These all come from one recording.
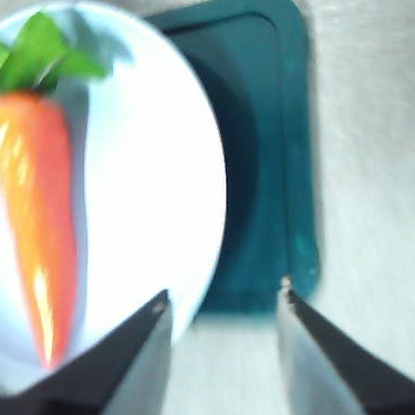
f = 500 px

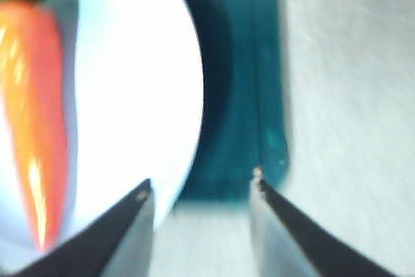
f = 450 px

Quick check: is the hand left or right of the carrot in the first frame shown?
Right
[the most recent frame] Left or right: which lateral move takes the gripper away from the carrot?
Right
